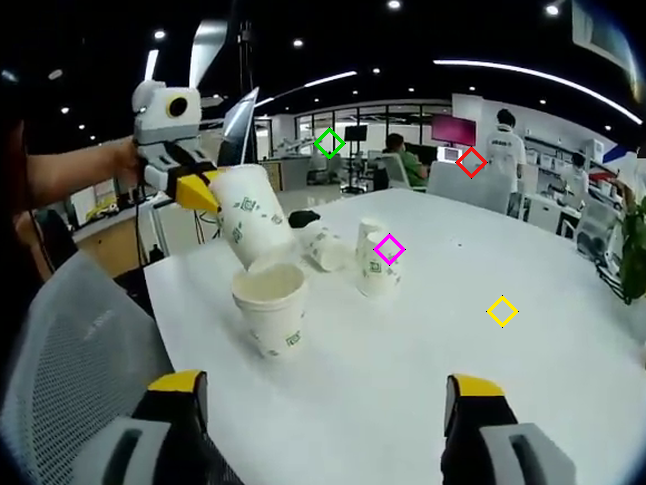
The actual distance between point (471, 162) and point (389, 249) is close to 480.1 centimetres.
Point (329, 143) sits 553.2 centimetres from the camera.
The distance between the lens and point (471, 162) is 380.1 centimetres.
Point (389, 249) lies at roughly 31.6 centimetres from the camera.
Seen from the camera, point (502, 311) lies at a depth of 28.3 centimetres.
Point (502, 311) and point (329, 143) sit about 586.3 centimetres from each other.
